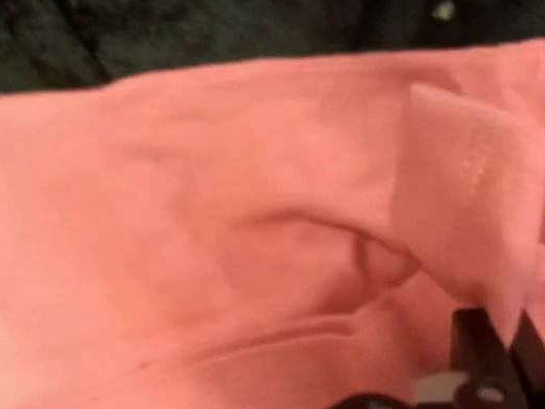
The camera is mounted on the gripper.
I need the actual distance from the spot at pixel (341,131) to the spot at pixel (35,197), not the on-screen one. Give it in inches. Use a full sentence.
The vector from the spot at pixel (341,131) to the spot at pixel (35,197) has a length of 2.9 inches.

The spot at pixel (479,275) nearer to the lens than the spot at pixel (440,37)? Return a boolean.
True

Check whether the distance from the camera to the spot at pixel (463,89) exceeds 5 inches. Return a boolean.
True

Could you work out the distance between the spot at pixel (479,275) and the spot at pixel (383,301)? Give it in inches. Use a full sentence.
In the real scene, the spot at pixel (479,275) and the spot at pixel (383,301) are separated by 1.3 inches, point to point.

